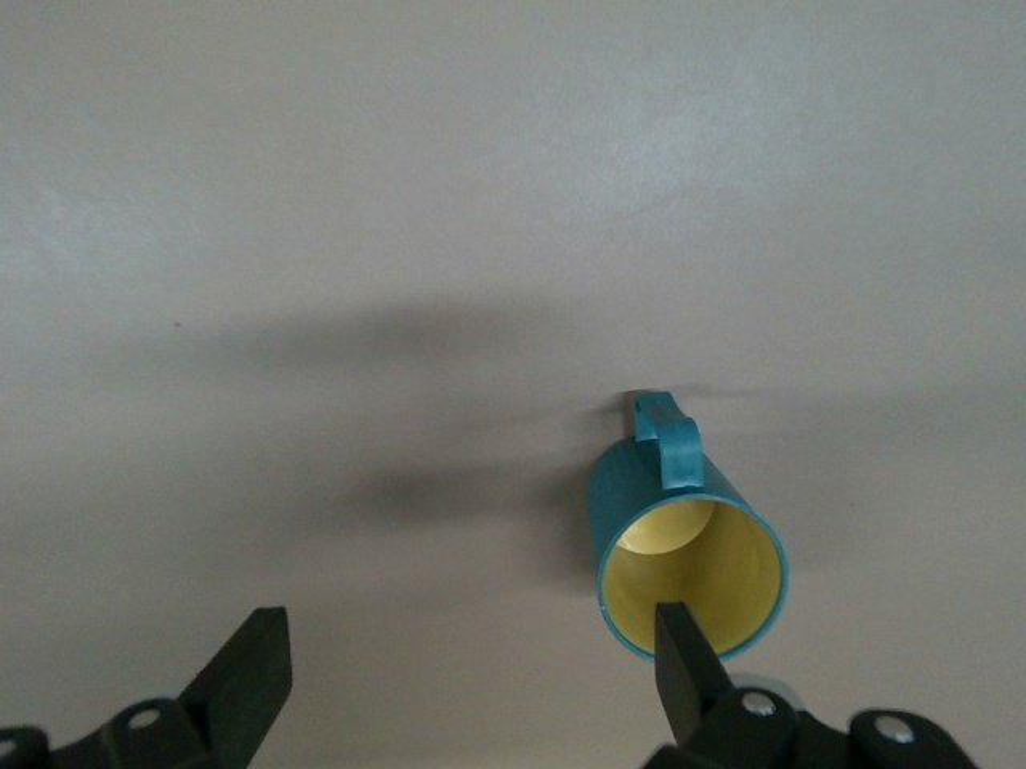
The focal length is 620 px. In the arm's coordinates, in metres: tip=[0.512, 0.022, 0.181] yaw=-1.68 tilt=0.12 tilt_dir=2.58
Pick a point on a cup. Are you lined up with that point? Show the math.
Cup: pixel (675, 532)
Where the gripper would land: (511, 420)
Gap right in the image ~ 0.092 m
Gap up in the image ~ -0.064 m
Image right, in the arm's axes = (cos(yaw), sin(yaw)) = (cos(-1.68), sin(-1.68)) = (-0.109, -0.994)
Image up, in the arm's axes = (-sin(yaw), cos(yaw)) = (0.994, -0.109)
Move = gap right * image right + gap up * image up = 0.092 * (-0.109, -0.994) + (-0.064) * (0.994, -0.109) = (-0.074, -0.084) m
Goal = tip + move = (0.512, 0.022) + (-0.074, -0.084) = (0.438, -0.062) m
Distance to move = sqrt((-0.074)**2 + (-0.084)**2) = 0.112 m
Lined up (within 0.02 m)? 0.112 >= 0.02, so no
